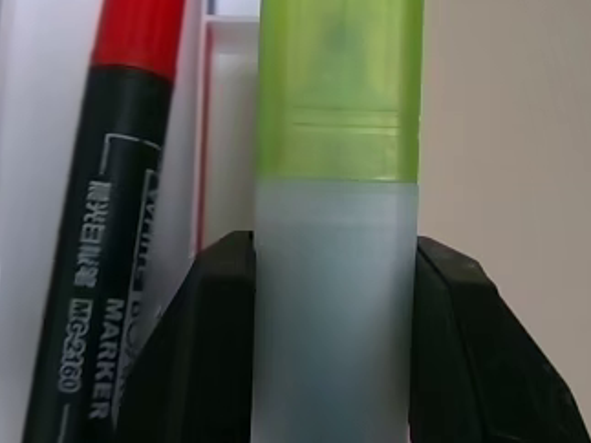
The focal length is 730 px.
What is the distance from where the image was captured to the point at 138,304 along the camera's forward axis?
142 millimetres

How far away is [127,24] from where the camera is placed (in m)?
0.147

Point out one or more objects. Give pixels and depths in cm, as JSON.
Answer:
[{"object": "highlighter", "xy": [333, 233], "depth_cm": 10.7}]

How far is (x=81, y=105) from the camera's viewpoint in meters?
0.147

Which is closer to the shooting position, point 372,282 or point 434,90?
point 372,282

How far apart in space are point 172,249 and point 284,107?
0.176 feet

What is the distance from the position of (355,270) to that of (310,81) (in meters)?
0.029

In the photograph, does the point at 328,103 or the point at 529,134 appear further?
the point at 529,134

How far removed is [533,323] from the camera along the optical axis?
150mm

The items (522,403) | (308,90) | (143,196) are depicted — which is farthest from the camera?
(143,196)

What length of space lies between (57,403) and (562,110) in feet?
0.393

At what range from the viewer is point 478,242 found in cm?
15.3

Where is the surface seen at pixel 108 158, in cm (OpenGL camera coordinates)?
(-3.6, 1.2, -14.0)

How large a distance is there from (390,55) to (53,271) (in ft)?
0.252

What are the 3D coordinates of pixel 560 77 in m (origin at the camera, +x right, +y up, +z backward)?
(0.058, 0.031, -0.159)

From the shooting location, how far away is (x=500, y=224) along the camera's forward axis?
15.4cm

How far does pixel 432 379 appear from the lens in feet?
0.325

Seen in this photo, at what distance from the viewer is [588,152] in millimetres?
156
